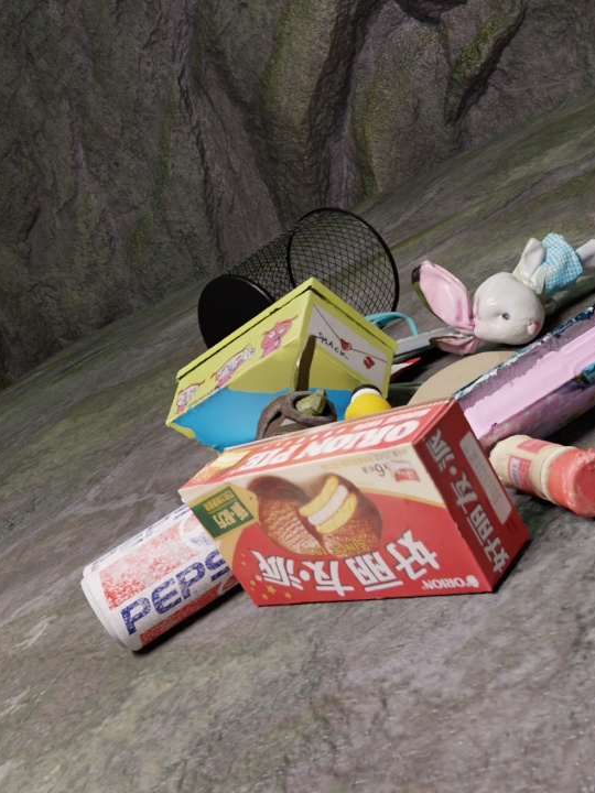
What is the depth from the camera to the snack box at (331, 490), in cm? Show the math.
Edge pixels: (218, 552), (504, 485)
Real span parallel to the image plane ≈ 20.2 cm
Apparent span = √((504 − 218)² + (552 − 485)²) = 294 px
Focal length ≈ 1010 px
Depth = focal length × real span / apparent span = 1010 × 20.2 / 294 = 69.4 cm
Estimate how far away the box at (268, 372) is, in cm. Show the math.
Edge pixels: (192, 439), (366, 318)
Real span parallel to the image plane ≈ 21.3 cm
Apparent span = √((366 − 192)² + (439 − 318)²) = 212 px
Depth = focal length × real span / apparent span = 1010 × 21.3 / 212 = 101.5 cm
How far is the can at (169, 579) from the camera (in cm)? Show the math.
Edge pixels: (96, 615), (211, 539)
Real span parallel to the image plane ≈ 11.2 cm
Apparent span = √((211 − 96)² + (615 − 539)²) = 138 px
Depth = focal length × real span / apparent span = 1010 × 11.2 / 138 = 82.0 cm
